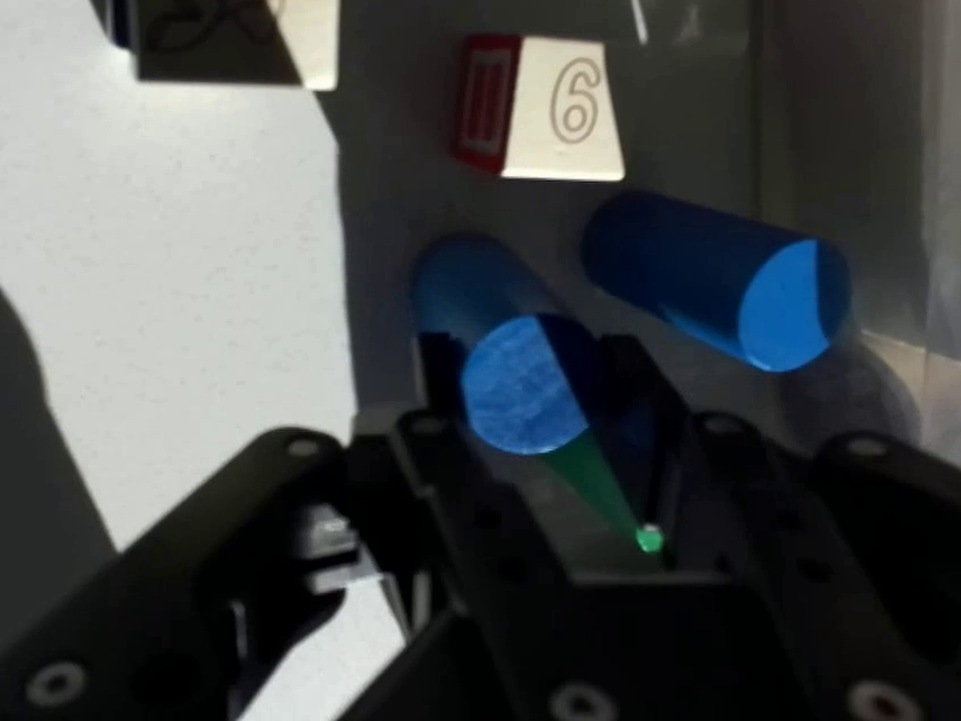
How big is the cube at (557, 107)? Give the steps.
Physical span ~ 3.5 cm
Opposite edges: (457, 104), (613, 110)
Span in pixels = sqrt((613 - 457)**2 + (110 - 104)**2) = 156 px
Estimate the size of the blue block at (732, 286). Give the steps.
Physical span ~ 6.4 cm
Opposite edges: (582, 243), (843, 319)
Span in pixels = sqrt((843 - 582)**2 + (319 - 243)**2) = 272 px
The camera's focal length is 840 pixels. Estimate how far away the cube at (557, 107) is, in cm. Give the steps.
Distance from the camera = focal length * physical span / span in pixels = 840 * 3.5 / 156 = 18.8 cm
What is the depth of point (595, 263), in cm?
21.7
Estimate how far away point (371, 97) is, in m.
0.194
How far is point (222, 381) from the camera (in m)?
0.205
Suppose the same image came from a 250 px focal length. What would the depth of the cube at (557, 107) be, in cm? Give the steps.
Distance from the camera = focal length * physical span / span in pixels = 250 * 3.5 / 156 = 5.6 cm
